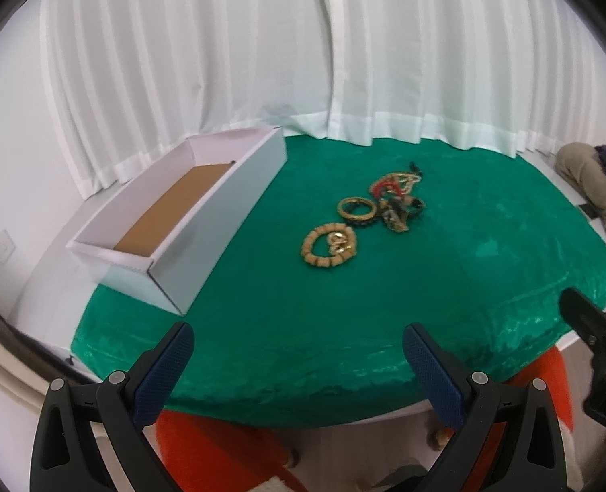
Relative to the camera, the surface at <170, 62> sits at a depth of 56.1 cm.
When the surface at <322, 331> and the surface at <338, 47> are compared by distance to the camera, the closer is the surface at <322, 331>.
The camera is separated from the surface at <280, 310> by 31.0 cm.
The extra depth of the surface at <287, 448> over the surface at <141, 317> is 28.8 cm.
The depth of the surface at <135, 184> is 49.9 cm.
